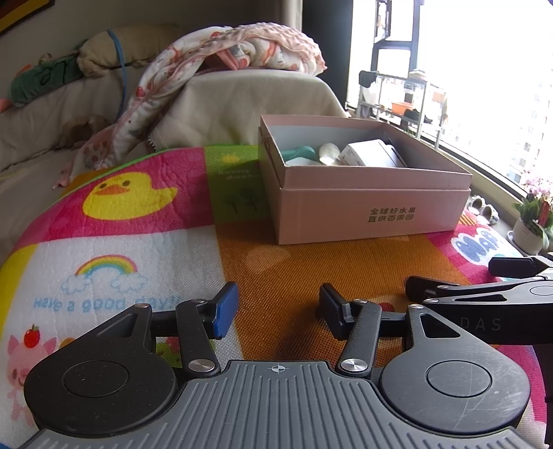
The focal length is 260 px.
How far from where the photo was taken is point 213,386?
0.175 ft

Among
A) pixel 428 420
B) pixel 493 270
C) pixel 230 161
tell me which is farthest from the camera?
pixel 230 161

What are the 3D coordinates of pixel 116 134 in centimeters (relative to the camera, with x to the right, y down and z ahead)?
(-29.2, -17.0, 38.5)

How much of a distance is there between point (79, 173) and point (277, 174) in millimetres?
571

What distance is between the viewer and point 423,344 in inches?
2.51

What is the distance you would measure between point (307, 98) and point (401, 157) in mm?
197

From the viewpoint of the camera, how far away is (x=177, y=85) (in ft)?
1.240

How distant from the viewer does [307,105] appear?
1.371 feet

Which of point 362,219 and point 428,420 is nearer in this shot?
point 428,420

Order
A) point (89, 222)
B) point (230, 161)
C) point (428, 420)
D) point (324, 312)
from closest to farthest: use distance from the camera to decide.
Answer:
point (428, 420) → point (324, 312) → point (89, 222) → point (230, 161)

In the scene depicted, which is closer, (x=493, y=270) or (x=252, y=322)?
(x=252, y=322)

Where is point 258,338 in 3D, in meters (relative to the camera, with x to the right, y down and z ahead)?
(-0.011, 0.065, 0.141)

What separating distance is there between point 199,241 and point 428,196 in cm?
20.4

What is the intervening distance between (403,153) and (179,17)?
109.8cm

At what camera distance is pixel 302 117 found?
0.336 meters

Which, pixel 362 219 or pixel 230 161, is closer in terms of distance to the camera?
pixel 362 219

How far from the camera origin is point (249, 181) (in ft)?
0.996

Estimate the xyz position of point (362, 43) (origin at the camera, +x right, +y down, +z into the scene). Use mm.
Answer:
(1097, -2374, 2564)

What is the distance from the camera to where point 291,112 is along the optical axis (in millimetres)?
421

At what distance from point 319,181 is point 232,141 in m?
0.291

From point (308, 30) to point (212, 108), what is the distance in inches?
27.26

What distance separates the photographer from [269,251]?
0.204 m

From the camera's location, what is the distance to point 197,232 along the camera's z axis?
0.220 metres
